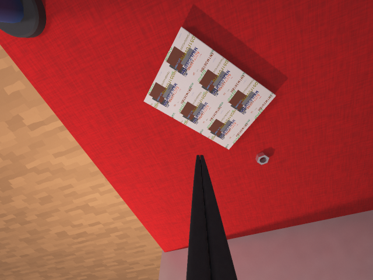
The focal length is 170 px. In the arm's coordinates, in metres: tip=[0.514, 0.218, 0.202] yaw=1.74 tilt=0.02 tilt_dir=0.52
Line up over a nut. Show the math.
Nut: pixel (263, 160)
Where the gripper would land: (194, 99)
Gap right in the image ≈ 0.177 m
Gap up in the image ≈ -0.160 m
Image right, in the arm's axes = (cos(yaw), sin(yaw)) = (cos(1.74), sin(1.74)) = (-0.168, 0.986)
Image up, in the arm's axes = (-sin(yaw), cos(yaw)) = (-0.986, -0.168)
Move = gap right × image right + gap up × image up = 0.177 × (-0.168, 0.986) + (-0.160) × (-0.986, -0.168) = (0.128, 0.201) m
Goal = tip + move = (0.514, 0.218) + (0.128, 0.201) = (0.642, 0.419) m
Length of the move = √(0.128² + 0.201²) = 0.238 m
Lined up already (within 0.02 m)? 0.238 ≥ 0.02, so no
